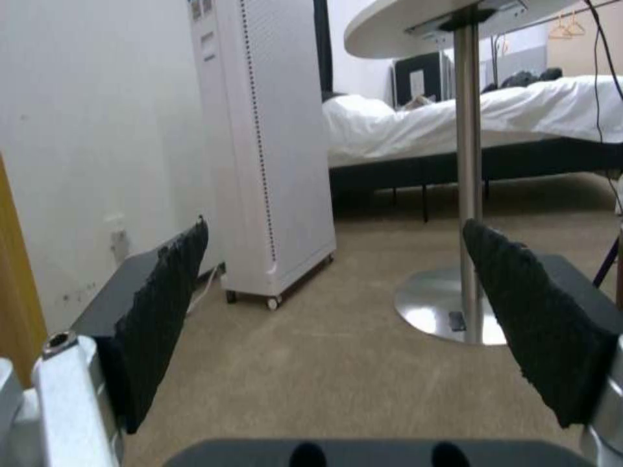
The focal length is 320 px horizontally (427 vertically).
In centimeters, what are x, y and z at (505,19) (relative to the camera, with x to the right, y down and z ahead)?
(58.5, -47.9, 94.5)

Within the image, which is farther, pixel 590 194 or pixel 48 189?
pixel 590 194

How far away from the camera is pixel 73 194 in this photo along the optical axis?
1108 mm

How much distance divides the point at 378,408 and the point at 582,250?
1.087m

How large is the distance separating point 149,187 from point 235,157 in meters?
0.467

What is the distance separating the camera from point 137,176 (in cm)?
131.1

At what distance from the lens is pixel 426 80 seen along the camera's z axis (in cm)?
435.6

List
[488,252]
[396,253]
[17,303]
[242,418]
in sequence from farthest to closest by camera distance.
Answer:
[396,253] → [242,418] → [17,303] → [488,252]

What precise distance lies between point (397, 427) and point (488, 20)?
888 mm

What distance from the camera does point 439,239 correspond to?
164.4 centimetres

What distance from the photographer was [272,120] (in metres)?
1.182

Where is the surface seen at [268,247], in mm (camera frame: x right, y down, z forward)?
(-170, 49, 1191)

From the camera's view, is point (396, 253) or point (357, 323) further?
point (396, 253)

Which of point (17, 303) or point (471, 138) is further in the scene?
point (471, 138)

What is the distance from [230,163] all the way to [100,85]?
21.45 inches

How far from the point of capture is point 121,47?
4.116 feet

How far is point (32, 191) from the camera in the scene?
3.314ft

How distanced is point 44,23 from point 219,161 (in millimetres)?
650

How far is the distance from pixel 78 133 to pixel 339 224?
5.026 feet

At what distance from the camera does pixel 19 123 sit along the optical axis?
98.6cm

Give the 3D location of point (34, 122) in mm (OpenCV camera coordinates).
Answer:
(-915, -263, 1017)

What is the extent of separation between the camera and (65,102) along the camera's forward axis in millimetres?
1093

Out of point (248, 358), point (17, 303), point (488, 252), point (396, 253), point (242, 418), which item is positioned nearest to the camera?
point (488, 252)
